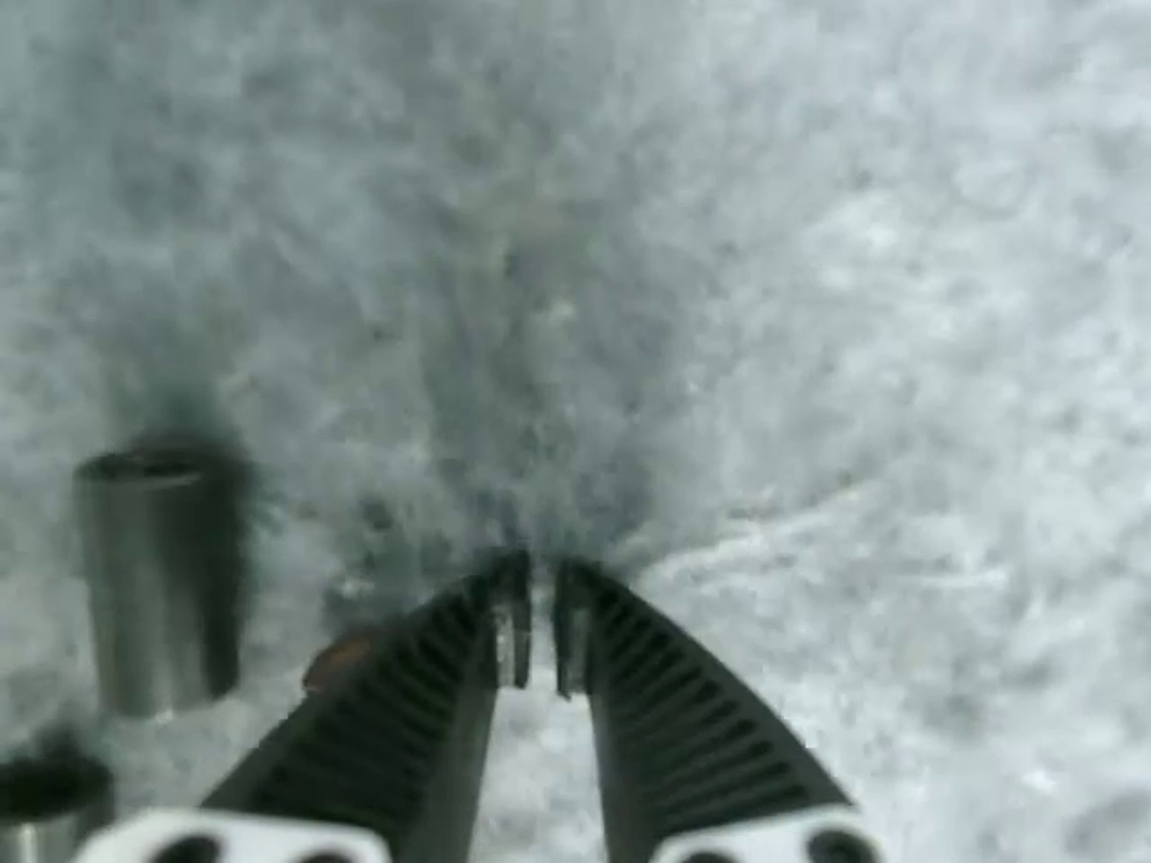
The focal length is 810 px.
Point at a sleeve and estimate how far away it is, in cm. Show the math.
Position in the image: (159, 576)
Edges: (158, 441), (168, 712)
Size in pixels = √((168 − 158)² + (712 − 441)²) = 271 px
Actual size ≈ 3.8 cm
Depth = focal length × actual size / size in pixels = 810 × 3.8 / 271 = 11.4 cm
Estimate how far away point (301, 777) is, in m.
0.082
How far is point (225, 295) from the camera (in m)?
0.111
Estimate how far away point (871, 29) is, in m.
0.102
